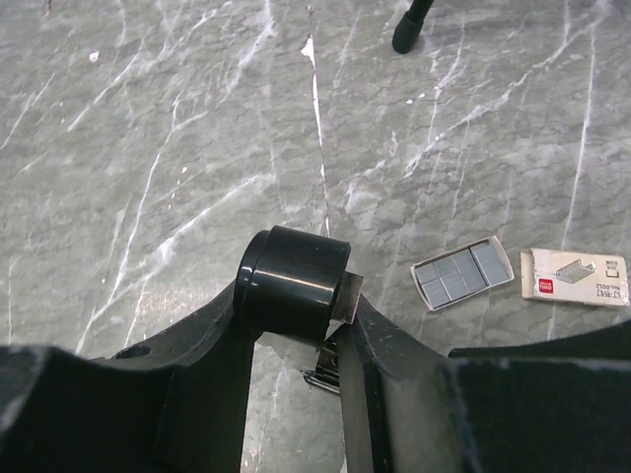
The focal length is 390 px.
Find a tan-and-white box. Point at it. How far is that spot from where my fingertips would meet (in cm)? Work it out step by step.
Where the fingertips would meet: pixel (298, 284), depth ≈ 14.9 cm
Tan-and-white box: pixel (566, 276), depth ≈ 23.0 cm
Forward = object depth - fingertip depth = 23.0 - 14.9 = 8.1 cm
Right of the fingertips ≈ 15.8 cm
Down from the fingertips ≈ 0.5 cm
Distance = √(forward² + right² + down²) = √(8.1² + 15.8² + 0.5²) = 17.8 cm
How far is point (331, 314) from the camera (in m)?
0.112
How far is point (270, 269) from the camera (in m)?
0.112
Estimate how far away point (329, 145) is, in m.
0.280
